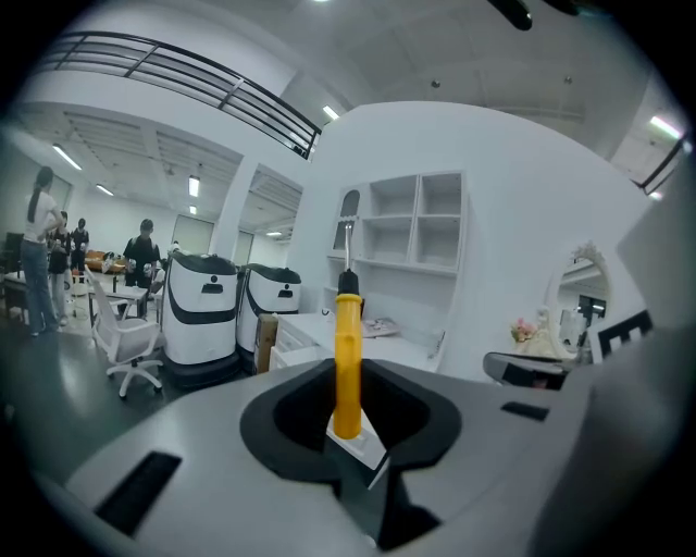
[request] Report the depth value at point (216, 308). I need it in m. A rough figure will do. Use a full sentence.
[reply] The camera is separated from point (216, 308) by 1.1 metres.
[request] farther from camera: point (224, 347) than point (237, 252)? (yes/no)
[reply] no
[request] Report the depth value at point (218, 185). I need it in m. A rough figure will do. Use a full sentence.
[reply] The depth at point (218, 185) is 2.9 metres.
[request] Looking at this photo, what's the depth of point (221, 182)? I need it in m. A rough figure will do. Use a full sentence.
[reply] Measured from the camera, point (221, 182) is 2.8 metres away.
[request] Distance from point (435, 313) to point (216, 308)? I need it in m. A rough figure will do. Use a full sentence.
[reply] A string stretched from point (216, 308) to point (435, 313) would measure 1.7 metres.
